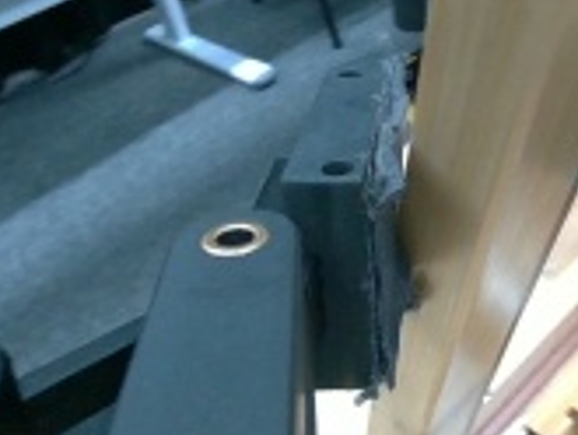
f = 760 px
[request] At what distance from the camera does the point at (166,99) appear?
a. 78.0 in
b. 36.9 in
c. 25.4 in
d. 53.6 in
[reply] a. 78.0 in
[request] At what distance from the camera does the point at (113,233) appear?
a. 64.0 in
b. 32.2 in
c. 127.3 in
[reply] a. 64.0 in
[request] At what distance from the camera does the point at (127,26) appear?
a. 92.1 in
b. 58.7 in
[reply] a. 92.1 in
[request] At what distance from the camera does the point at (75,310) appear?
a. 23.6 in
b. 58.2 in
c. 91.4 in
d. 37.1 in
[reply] b. 58.2 in
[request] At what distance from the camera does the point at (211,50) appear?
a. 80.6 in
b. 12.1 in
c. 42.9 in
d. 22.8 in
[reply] a. 80.6 in
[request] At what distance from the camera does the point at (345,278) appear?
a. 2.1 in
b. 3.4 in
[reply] b. 3.4 in
